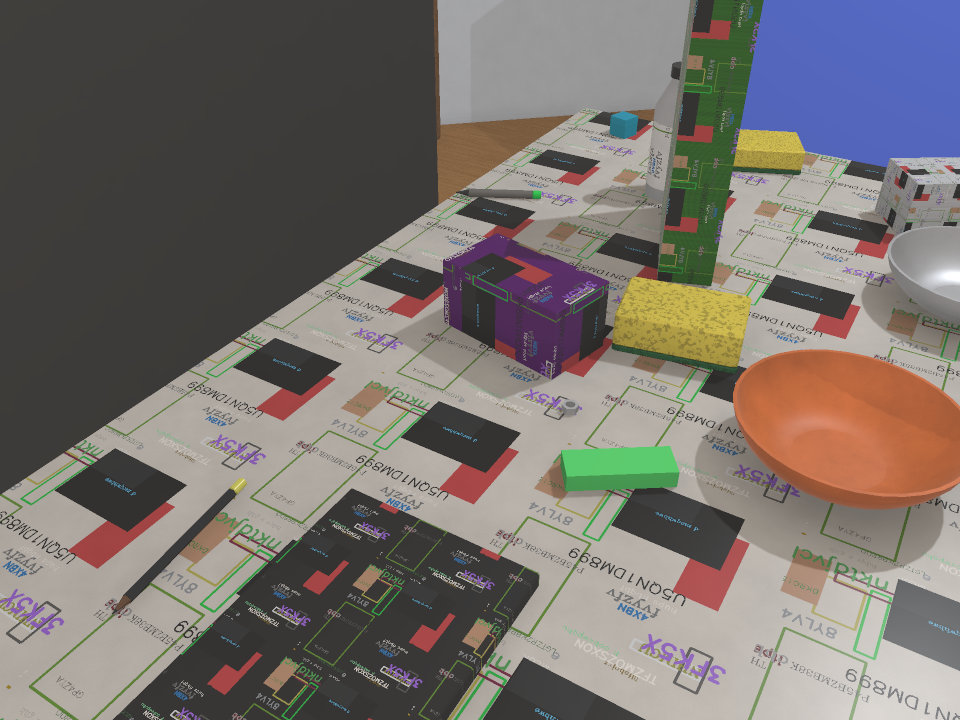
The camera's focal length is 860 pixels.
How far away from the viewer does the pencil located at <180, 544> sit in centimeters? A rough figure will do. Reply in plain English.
Its depth is about 60 centimetres.
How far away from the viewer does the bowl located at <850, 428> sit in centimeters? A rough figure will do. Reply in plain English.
Its depth is about 71 centimetres.
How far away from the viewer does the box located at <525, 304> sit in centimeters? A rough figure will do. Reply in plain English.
Its depth is about 75 centimetres.
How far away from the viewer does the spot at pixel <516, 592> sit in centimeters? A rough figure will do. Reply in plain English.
Its depth is about 56 centimetres.
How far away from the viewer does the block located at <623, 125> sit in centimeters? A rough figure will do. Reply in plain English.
Its depth is about 123 centimetres.
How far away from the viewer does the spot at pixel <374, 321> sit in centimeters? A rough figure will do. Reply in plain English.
Its depth is about 84 centimetres.
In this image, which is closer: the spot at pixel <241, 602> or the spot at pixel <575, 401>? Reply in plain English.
The spot at pixel <241, 602>, I think.
